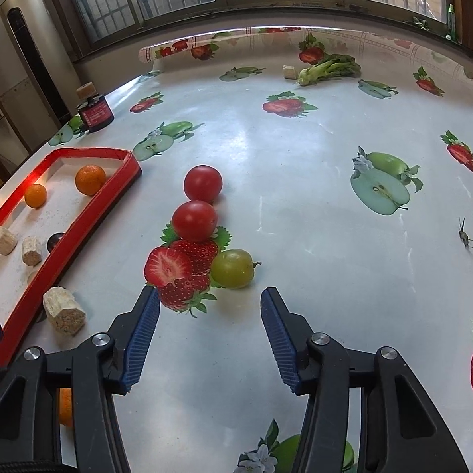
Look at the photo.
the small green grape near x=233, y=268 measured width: 1.1 in
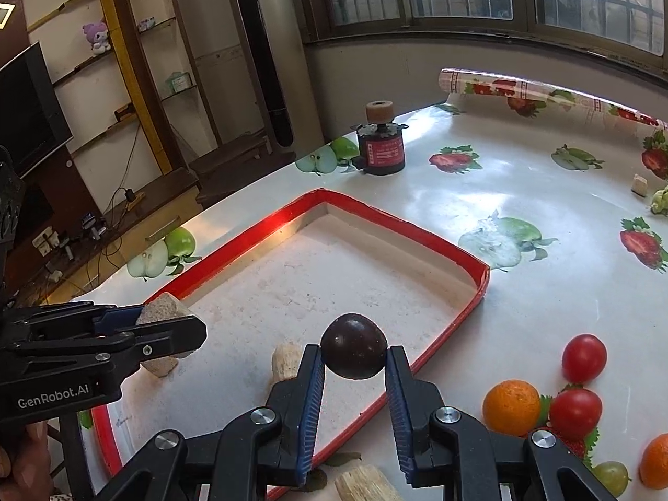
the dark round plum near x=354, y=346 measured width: 1.0 in
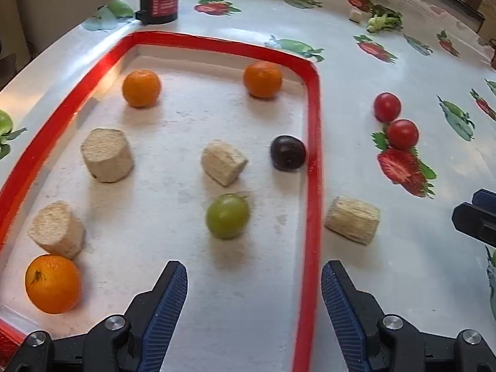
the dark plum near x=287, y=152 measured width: 1.1 in
